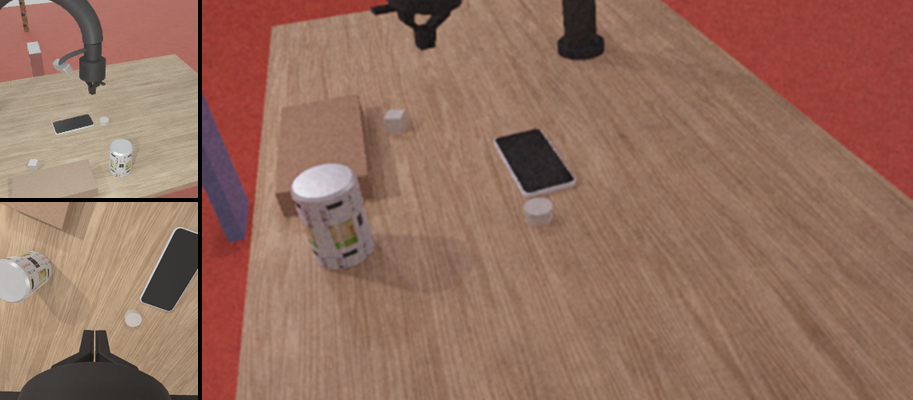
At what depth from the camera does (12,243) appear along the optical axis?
1.100 ft

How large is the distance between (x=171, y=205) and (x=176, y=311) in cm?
21.5

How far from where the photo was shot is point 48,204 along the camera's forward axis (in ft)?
0.868

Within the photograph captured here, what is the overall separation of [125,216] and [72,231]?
0.104 metres

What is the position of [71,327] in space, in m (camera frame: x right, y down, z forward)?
(-0.071, 0.069, 0.411)

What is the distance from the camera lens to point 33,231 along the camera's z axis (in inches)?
12.67

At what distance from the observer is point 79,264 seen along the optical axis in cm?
34.3

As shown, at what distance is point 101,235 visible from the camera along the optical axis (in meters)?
0.316

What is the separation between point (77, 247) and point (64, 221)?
60mm

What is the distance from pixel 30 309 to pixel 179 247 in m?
0.359

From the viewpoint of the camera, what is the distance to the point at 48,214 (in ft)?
0.888

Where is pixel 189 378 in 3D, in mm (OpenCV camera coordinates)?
(245, 211, 447)

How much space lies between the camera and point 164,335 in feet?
1.305

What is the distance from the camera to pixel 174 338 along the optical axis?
1.307ft

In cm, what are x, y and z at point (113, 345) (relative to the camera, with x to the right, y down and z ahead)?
(3.8, 11.5, 42.2)

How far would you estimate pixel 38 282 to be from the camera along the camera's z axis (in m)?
0.288
